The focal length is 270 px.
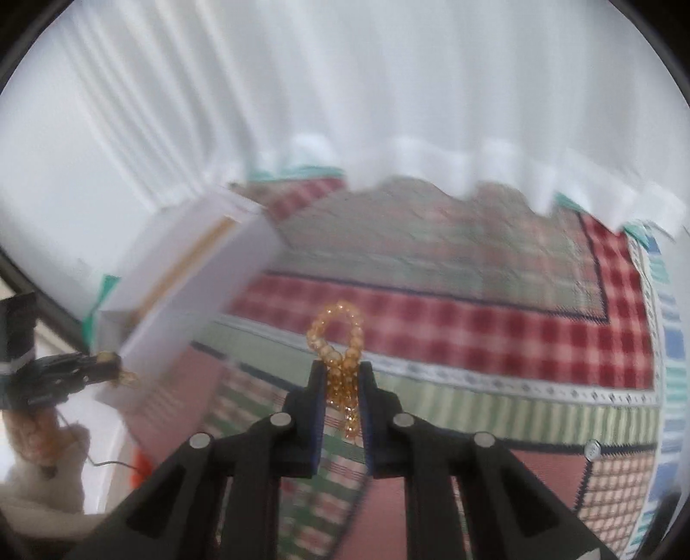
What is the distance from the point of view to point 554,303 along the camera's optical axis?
246 mm

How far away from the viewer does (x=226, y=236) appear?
0.377 metres

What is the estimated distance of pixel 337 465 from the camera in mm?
236

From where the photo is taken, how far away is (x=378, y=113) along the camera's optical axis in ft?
1.201

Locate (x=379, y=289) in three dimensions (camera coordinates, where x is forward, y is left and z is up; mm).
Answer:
(347, -51, 10)

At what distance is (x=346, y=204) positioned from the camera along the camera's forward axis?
0.477 metres

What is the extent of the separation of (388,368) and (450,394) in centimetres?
7.5

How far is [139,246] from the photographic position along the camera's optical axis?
86.2 centimetres

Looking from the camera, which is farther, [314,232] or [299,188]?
[299,188]

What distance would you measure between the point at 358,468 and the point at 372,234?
0.330 metres

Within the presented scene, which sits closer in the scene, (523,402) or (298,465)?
(298,465)

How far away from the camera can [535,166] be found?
28.0 cm

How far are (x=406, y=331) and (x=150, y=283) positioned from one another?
2.101 feet

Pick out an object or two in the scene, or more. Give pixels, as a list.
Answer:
- amber bead bracelet [339,340]

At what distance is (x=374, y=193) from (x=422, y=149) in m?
0.125

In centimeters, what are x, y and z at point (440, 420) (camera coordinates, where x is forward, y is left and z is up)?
(23.0, -9.9, -12.2)

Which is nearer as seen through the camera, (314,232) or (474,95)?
(474,95)

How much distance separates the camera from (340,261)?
398 mm
